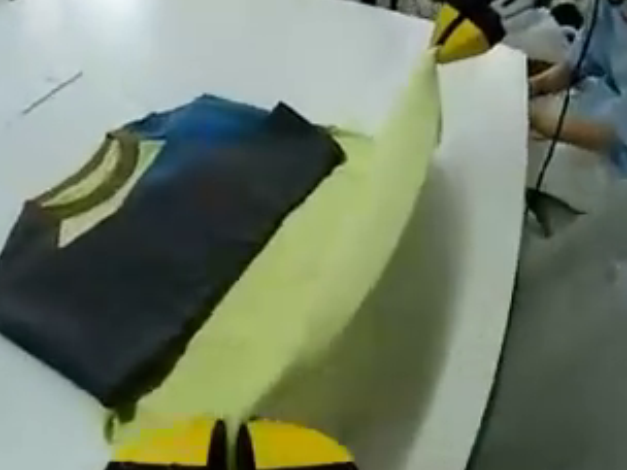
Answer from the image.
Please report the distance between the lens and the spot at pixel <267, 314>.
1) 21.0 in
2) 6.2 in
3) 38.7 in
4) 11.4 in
4)

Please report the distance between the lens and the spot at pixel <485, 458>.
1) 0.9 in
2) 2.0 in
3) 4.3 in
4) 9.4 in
4)

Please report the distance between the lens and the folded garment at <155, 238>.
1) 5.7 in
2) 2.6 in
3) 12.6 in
3)

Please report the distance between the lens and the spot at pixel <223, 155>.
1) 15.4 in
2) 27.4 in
1)

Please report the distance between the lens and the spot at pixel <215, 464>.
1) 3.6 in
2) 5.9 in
1)

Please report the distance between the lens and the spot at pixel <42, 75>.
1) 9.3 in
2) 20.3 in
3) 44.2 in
2)

